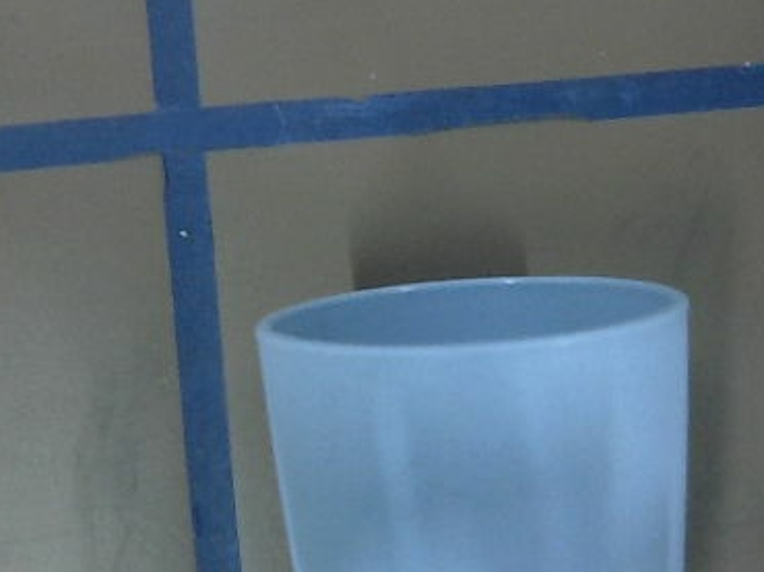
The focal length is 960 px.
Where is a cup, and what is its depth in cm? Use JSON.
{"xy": [478, 432], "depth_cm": 14.3}
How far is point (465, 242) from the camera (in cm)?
21.8
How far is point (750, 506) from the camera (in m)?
0.223
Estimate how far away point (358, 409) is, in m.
0.147
